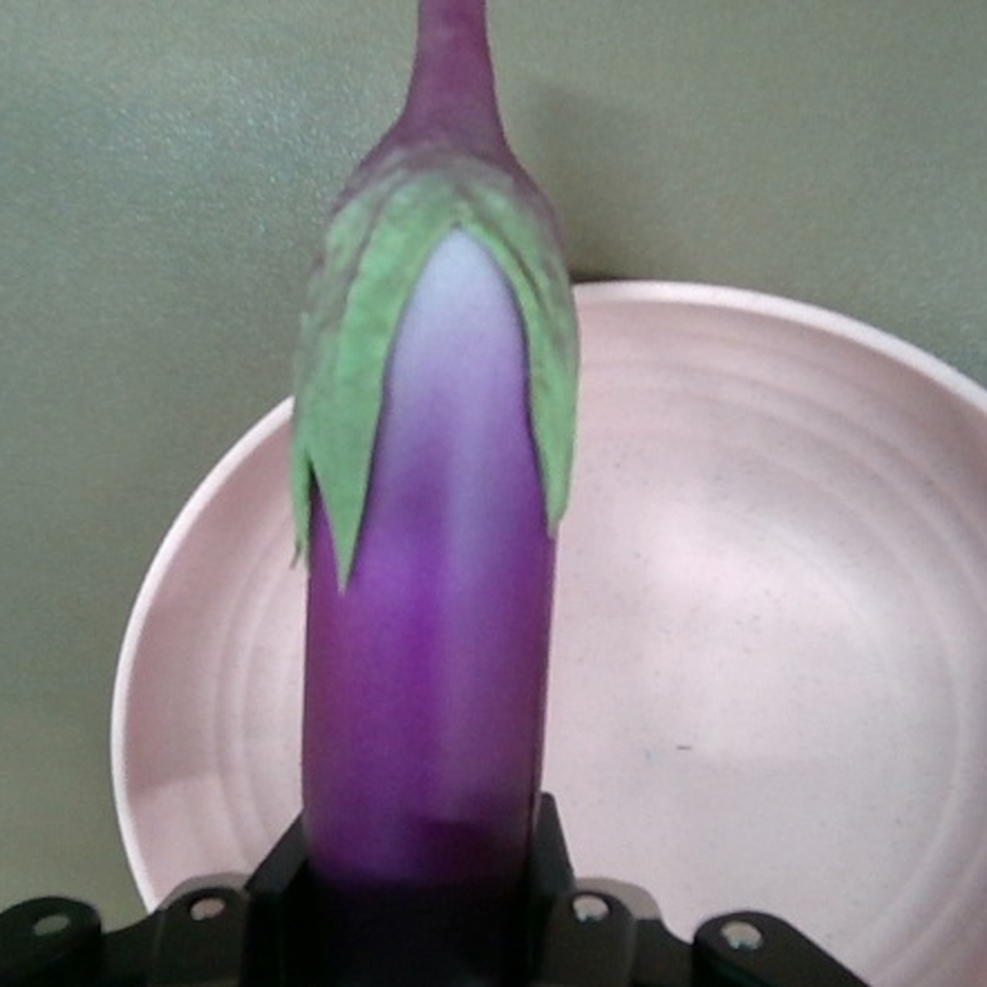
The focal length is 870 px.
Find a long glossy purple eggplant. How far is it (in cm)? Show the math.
Position in the image: (435, 419)
Edge pixels: (298, 532), (553, 544)
Size in pixels = √((553 - 298)² + (544 - 532)²) = 255 px
True size ≈ 3.3 cm
Distance from the camera = focal length × true size / size in pixels = 870 × 3.3 / 255 = 11.3 cm
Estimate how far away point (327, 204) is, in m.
0.16
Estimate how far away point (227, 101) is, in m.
0.16
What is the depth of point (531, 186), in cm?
10.6
